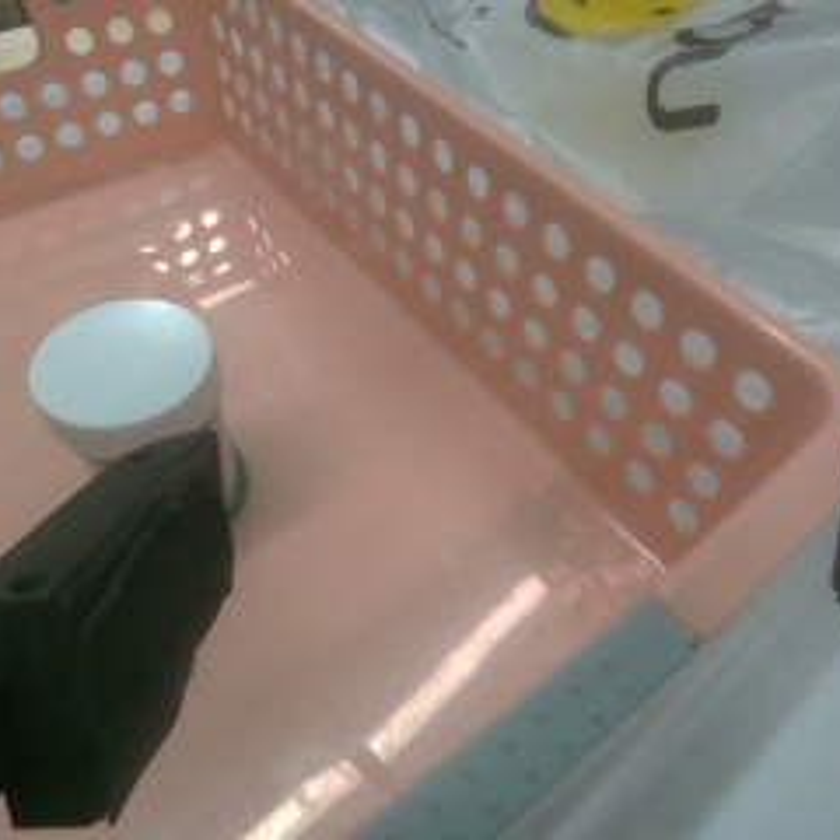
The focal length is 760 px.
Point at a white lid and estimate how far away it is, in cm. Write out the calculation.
Position in the image: (124, 372)
Opposite edges: (35, 404), (211, 345)
Apparent span = √((211 − 35)² + (404 − 345)²) = 186 px
Real span ≈ 3.9 cm
Distance from the camera = focal length × real span / apparent span = 760 × 3.9 / 186 = 15.9 cm
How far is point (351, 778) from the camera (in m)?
0.175
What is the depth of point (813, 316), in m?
0.275
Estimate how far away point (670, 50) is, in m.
0.366
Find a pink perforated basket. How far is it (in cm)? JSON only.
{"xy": [554, 295], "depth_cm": 19.7}
